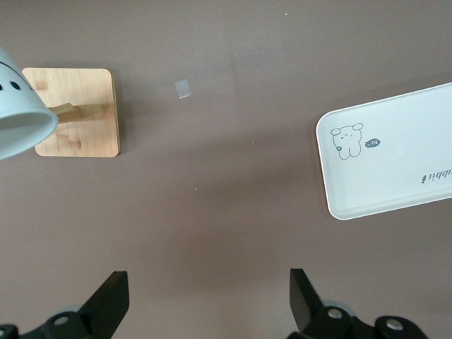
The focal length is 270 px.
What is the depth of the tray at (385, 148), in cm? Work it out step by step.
Real size ≈ 21.8 cm
Opposite edges: (380, 100), (403, 207)
Size in pixels = √((403 − 380)² + (207 − 100)²) = 109 px
Distance from the camera = focal length × real size ÷ size in pixels = 270 × 21.8 ÷ 109 = 54.0 cm
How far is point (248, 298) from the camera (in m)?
0.612
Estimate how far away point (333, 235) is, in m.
0.566
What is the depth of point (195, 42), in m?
0.473
